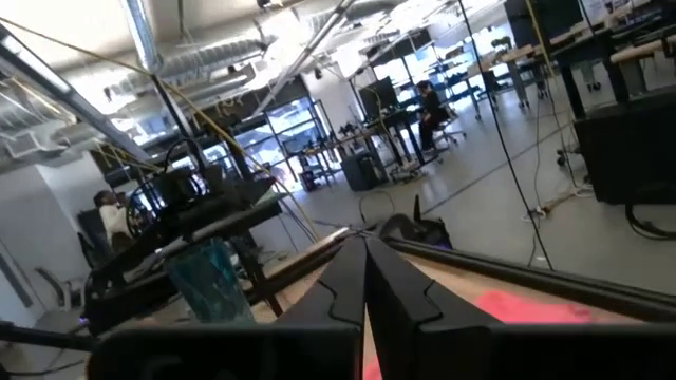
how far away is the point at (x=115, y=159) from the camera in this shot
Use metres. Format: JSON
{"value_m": 4.72}
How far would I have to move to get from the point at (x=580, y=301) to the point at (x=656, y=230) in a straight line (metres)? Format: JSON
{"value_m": 1.94}
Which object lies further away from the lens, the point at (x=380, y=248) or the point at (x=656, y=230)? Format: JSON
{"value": "point at (x=656, y=230)"}
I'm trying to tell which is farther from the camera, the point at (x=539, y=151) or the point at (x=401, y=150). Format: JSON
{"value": "point at (x=401, y=150)"}
